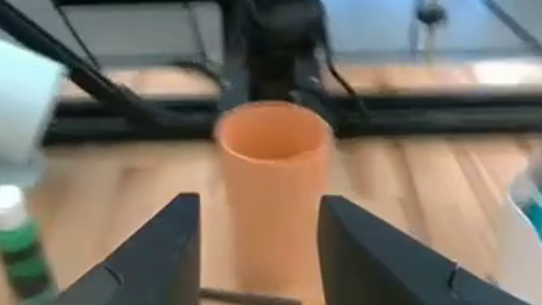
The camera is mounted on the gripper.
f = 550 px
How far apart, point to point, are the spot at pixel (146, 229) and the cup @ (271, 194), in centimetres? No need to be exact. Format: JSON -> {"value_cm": 28}
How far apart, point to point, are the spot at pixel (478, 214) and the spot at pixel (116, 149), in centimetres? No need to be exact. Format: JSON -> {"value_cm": 37}
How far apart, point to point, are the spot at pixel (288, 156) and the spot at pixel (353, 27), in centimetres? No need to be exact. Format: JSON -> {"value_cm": 291}
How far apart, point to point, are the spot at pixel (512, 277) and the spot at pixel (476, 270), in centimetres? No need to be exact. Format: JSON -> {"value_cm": 3}
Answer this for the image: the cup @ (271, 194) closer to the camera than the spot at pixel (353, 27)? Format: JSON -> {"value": true}
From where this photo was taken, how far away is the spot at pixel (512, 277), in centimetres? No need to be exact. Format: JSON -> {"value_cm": 43}
